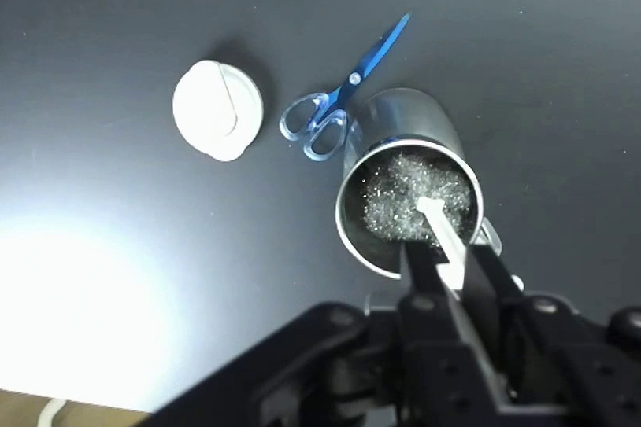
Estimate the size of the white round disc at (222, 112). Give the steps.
True size ~ 8.8 cm
Edge pixels: (178, 83), (256, 135)
Size in pixels = sqrt((256 - 178)**2 + (135 - 83)**2) = 94 px
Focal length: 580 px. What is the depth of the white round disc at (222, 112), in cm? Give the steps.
Depth = focal length * true size / size in pixels = 580 * 8.8 / 94 = 54.3 cm
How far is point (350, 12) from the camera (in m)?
0.526
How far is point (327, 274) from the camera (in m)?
0.608
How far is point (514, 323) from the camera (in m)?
0.126
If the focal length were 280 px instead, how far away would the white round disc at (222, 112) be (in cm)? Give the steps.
Depth = focal length * true size / size in pixels = 280 * 8.8 / 94 = 26.2 cm
